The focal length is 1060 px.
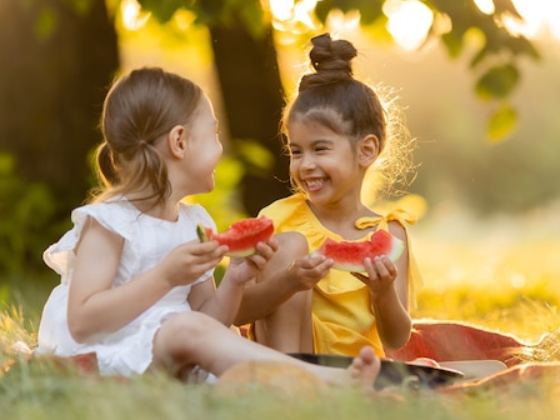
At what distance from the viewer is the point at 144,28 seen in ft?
30.6

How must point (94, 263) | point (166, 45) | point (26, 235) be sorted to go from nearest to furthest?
point (94, 263), point (26, 235), point (166, 45)

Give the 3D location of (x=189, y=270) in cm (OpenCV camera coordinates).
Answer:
(-31, 21, 365)

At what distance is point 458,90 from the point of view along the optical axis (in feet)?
105

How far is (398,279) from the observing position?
4.52 meters

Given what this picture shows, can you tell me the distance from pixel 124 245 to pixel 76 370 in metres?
0.65

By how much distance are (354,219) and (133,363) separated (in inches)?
49.9

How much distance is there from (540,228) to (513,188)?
14951mm

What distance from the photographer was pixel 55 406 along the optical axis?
2970 millimetres

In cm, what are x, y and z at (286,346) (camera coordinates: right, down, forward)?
(3, 54, 419)

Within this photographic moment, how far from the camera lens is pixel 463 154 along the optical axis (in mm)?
31946

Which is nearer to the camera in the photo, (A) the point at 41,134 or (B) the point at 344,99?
(B) the point at 344,99

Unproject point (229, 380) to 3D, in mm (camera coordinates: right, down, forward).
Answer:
(-157, 528, 3292)

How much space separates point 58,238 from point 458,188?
24618 millimetres

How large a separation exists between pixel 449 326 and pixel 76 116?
4.18m

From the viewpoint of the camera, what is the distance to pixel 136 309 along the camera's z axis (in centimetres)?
370

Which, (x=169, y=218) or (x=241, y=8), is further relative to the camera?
(x=241, y=8)

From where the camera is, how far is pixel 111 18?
8.36m

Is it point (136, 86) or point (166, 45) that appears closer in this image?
point (136, 86)

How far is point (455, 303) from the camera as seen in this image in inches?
292

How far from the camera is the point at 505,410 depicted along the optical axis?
2933 mm

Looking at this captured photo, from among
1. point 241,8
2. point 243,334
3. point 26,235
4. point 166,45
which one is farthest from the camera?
point 166,45

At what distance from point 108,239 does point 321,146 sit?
100 cm
